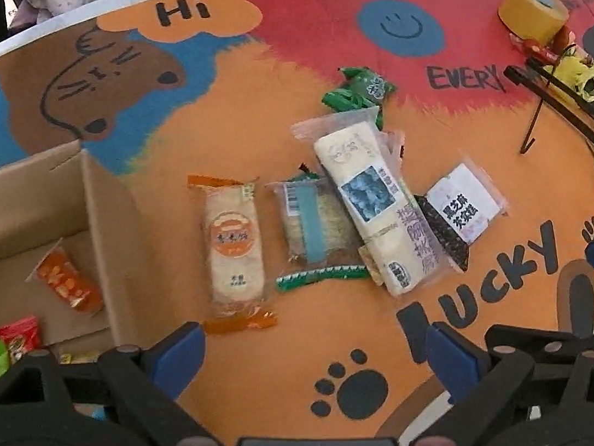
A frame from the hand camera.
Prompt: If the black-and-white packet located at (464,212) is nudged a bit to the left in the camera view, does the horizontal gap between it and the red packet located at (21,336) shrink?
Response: yes

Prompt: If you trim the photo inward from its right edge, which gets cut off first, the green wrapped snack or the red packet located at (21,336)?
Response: the green wrapped snack

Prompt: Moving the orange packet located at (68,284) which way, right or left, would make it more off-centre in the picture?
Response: left

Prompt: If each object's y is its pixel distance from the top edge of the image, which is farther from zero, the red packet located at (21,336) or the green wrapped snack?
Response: the red packet

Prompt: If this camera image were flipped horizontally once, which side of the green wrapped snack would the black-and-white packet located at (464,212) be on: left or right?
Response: left

